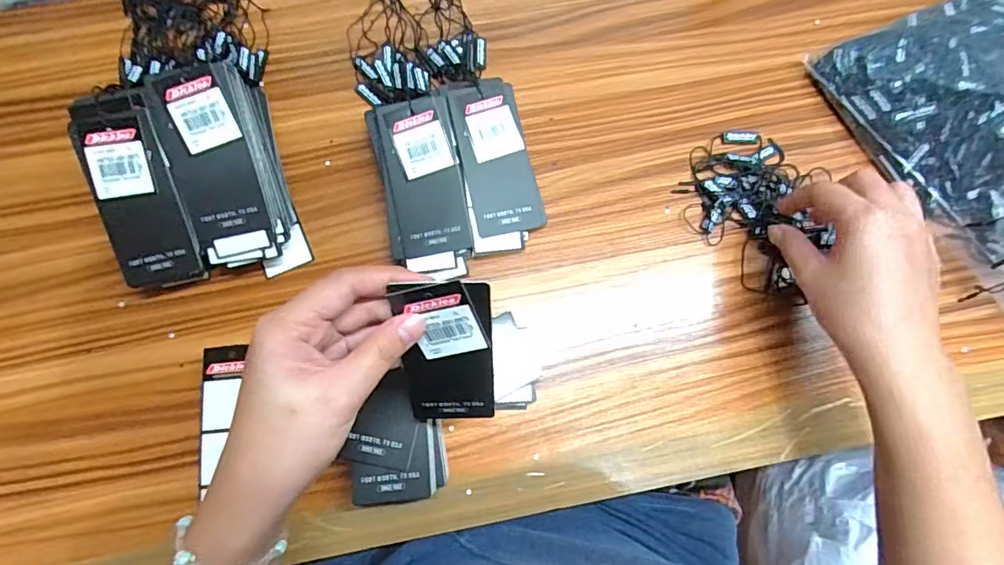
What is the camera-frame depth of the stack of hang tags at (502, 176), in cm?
37.2
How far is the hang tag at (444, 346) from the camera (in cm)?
27.4
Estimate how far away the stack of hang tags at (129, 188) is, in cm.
34.4
